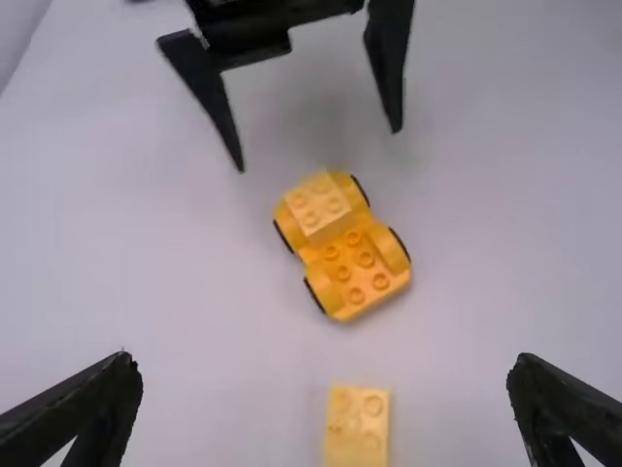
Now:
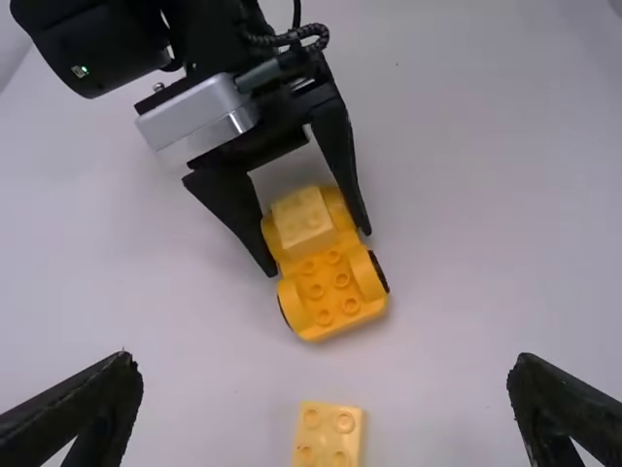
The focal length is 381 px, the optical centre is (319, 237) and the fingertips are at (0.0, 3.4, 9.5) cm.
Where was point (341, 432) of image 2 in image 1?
[370, 415]
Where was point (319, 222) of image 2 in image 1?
[338, 206]
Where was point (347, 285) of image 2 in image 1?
[372, 262]
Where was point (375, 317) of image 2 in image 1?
[401, 290]
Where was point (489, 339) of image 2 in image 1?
[508, 322]
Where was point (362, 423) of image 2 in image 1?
[390, 406]
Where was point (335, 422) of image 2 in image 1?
[365, 405]
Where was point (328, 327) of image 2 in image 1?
[360, 305]
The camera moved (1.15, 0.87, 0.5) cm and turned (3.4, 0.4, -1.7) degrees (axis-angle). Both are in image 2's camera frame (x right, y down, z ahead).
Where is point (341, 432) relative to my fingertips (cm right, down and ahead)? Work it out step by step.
Match in image 1: (370, 415)
Lens distortion: small
Corrected for the turn = (370, 415) rotated by (-3.4, -0.4, 1.7) degrees = (363, 445)
Parallax in x = 363 - 341 = 22 px
Pixels from centre = 363 - 319 = 44 px
Depth = (focal length · move right - pixels from centre · move ahead) / parallax = (381 · 1.15 - 44 · 0.5) / 22 = (438.15 - 22) / 22 = 416.15 / 22 = 18.9 cm
Right of the camera = (x - centre x) · depth / focal length = (341 - 319) · 18.9 / 381 = 1.1 cm
Down from the camera = (y - centre y) · depth / focal length = (432 - 237) · 18.9 / 381 = 9.7 cm
Offset = (right, down, depth) - fingertips = (1.1, 9.7, 18.9) - (0.0, 3.4, 9.5) = (1.1, 6.3, 9.4) cm
Between the fingers? no
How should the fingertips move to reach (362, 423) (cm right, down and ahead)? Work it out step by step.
Match in image 1: (390, 406)
Lens distortion: small
Corrected for the turn = (390, 406) rotated by (-3.4, -0.4, 1.7) degrees = (384, 436)
Parallax in x = 384 - 362 = 22 px
Pixels from centre = 384 - 319 = 65 px
Depth = (focal length · move right - pixels from centre · move ahead) / parallax = (381 · 1.15 - 65 · 0.5) / 22 = (438.15 - 32.5) / 22 = 405.65 / 22 = 18.4 cm
Right of the camera = (x - centre x) · depth / focal length = (362 - 319) · 18.4 / 381 = 2.1 cm
Down from the camera = (y - centre y) · depth / focal length = (423 - 237) · 18.4 / 381 = 9.0 cm
Offset = (right, down, depth) - fingertips = (2.1, 9.0, 18.4) - (0.0, 3.4, 9.5) = (2.1, 5.6, 8.9) cm
Between the fingers? no
